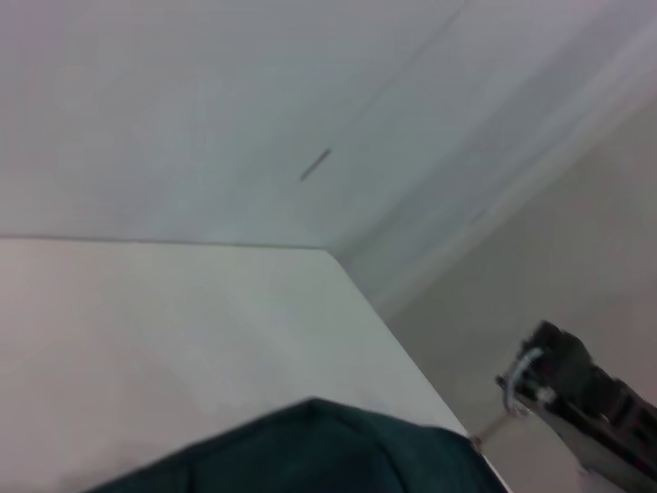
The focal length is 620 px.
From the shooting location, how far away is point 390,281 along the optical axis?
4.271 feet

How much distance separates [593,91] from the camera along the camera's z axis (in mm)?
1021

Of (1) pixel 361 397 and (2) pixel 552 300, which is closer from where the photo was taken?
(1) pixel 361 397

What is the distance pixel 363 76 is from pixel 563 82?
469 millimetres

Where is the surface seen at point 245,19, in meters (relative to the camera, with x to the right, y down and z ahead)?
(-0.045, -0.137, 0.374)

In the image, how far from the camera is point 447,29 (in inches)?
20.96

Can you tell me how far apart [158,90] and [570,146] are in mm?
1083

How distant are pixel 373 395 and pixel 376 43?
36.5cm

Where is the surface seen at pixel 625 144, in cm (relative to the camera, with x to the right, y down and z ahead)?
(72.0, -24.9, 149.9)

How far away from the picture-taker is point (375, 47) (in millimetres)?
487

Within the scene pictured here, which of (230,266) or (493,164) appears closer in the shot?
(230,266)

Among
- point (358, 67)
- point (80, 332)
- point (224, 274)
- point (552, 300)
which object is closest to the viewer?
point (80, 332)

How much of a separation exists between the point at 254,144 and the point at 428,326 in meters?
1.295

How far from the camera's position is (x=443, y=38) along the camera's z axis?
542mm

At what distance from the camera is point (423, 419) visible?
0.717 meters

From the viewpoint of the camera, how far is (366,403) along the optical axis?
0.644 meters

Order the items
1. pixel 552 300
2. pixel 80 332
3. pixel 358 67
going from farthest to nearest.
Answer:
pixel 552 300 → pixel 358 67 → pixel 80 332

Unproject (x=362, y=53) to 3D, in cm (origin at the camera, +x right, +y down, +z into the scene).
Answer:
(3.1, -15.1, 48.4)

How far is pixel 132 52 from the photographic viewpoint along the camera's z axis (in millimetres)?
344

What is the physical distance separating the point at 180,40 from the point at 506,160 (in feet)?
2.618

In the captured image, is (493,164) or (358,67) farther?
(493,164)

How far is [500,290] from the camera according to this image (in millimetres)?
1640

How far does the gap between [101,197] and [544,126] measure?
2.585 ft
